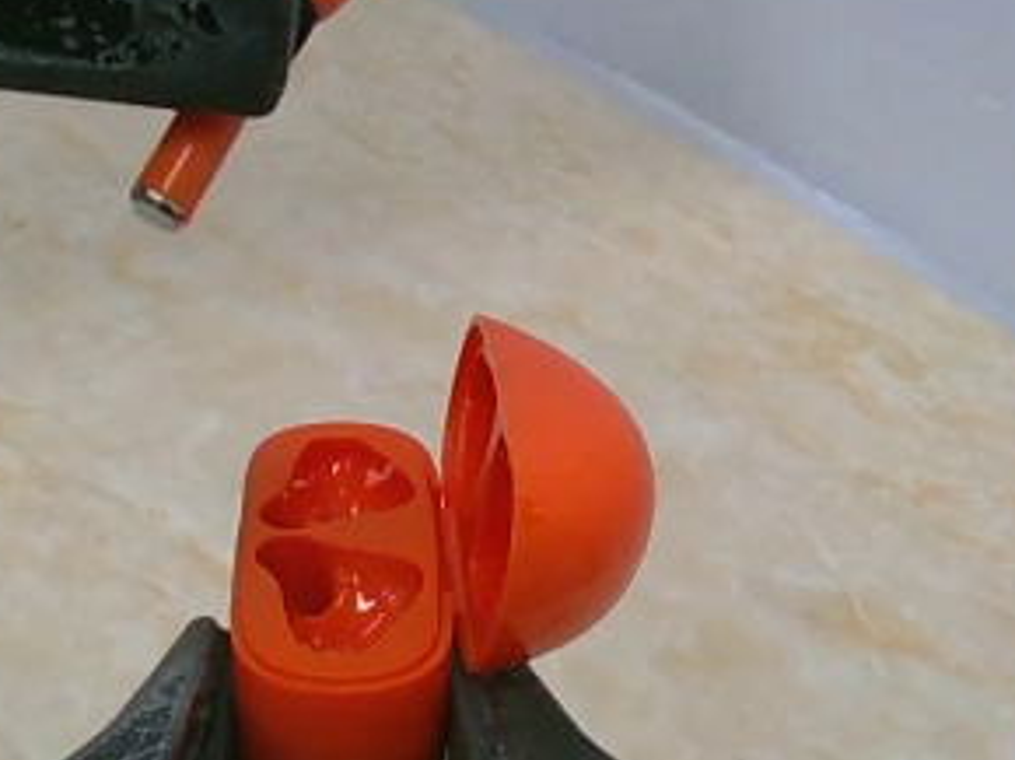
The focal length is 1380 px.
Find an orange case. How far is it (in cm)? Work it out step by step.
Location: (383, 565)
Endpoints: (241, 731), (586, 368)
Size in pixels = √((586 − 241)² + (731 − 368)²) = 501 px
True size ≈ 4.7 cm
Depth = focal length × true size ÷ size in pixels = 1380 × 4.7 ÷ 501 = 12.9 cm
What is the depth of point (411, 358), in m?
0.55
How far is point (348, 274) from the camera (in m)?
0.60
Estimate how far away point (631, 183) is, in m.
0.72
